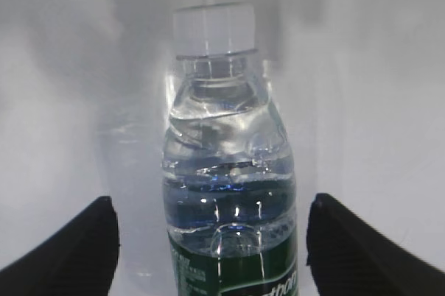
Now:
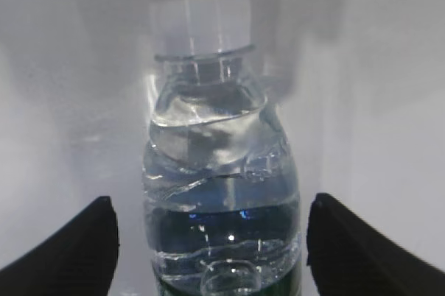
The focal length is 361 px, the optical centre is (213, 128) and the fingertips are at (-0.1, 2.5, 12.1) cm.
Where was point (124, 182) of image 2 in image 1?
[143, 171]
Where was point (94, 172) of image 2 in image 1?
[118, 161]
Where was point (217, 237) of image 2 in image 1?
[225, 209]
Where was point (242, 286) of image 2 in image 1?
[245, 248]
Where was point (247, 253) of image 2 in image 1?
[250, 220]
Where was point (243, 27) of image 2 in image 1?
[248, 33]
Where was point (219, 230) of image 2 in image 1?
[227, 202]
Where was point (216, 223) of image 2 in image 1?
[225, 195]
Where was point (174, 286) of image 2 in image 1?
[187, 249]
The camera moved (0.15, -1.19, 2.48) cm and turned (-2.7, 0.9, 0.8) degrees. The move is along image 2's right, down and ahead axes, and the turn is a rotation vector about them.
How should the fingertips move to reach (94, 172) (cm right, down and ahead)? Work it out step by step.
Match in image 1: (118, 161)
Lens distortion: small
With the camera's turn undone = (118, 161) rotated by (2.7, -0.9, -0.8) degrees = (113, 145)
Shift in y = 145 − 172 = -27 px
Pixels from centre = 145 − 128 = 17 px
Depth = (focal length × move down − pixels from centre × move ahead) / shift = (361 × (-1.19) − 17 × 2.48) / (-27) = (-429.59 − 42.16) / (-27) = -471.75 / (-27) = 17.5 cm
Right of the camera = (x − centre x) × depth / focal length = (94 − 213) × 17.5 / 361 = -5.8 cm
Down from the camera = (y − centre y) × depth / focal length = (172 − 128) × 17.5 / 361 = 2.1 cm
From the fingertips = (right, down, depth) − fingertips = (-5.8, 2.1, 17.5) − (-0.1, 2.5, 12.1) = (-5.7, -0.4, 5.4) cm
Would closing now pinch that exact spot? no
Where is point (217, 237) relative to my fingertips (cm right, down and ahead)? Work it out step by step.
Match in image 1: (225, 209)
Lens distortion: small
With the camera's turn undone = (225, 209) rotated by (2.7, -0.9, -0.8) degrees = (220, 191)
Shift in y = 191 − 237 = -46 px
Pixels from centre = 191 − 128 = 63 px
Depth = (focal length × move down − pixels from centre × move ahead) / shift = (361 × (-1.19) − 63 × 2.48) / (-46) = (-429.59 − 156.24) / (-46) = -585.83 / (-46) = 12.7 cm
Right of the camera = (x − centre x) × depth / focal length = (217 − 213) × 12.7 / 361 = 0.1 cm
Down from the camera = (y − centre y) × depth / focal length = (237 − 128) × 12.7 / 361 = 3.8 cm
From the fingertips = (right, down, depth) − fingertips = (0.1, 3.8, 12.7) − (-0.1, 2.5, 12.1) = (0.2, 1.3, 0.6) cm
Would closing now pinch that exact spot? maybe
